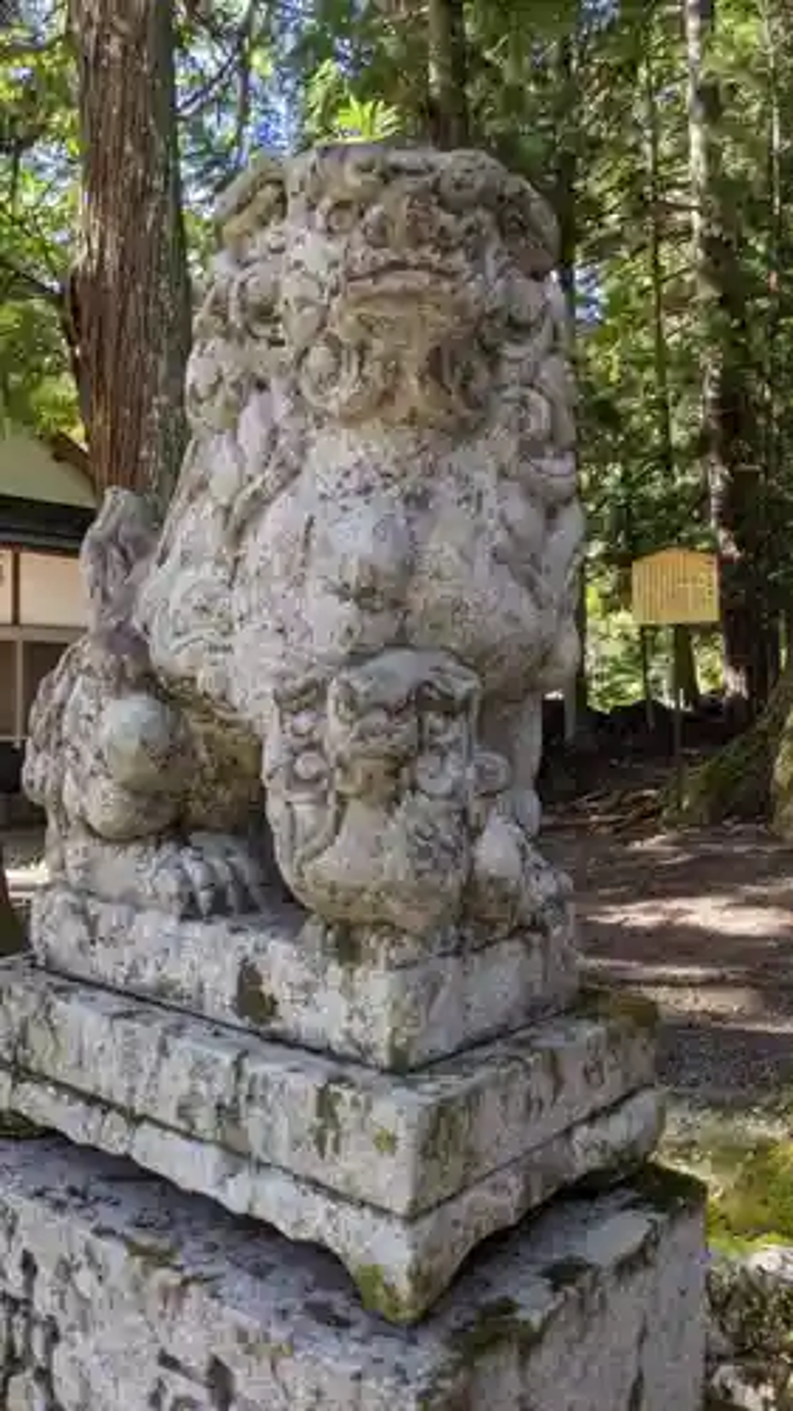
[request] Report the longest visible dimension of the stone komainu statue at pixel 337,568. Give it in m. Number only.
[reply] 0.89
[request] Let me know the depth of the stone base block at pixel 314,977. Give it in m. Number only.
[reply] 1.93
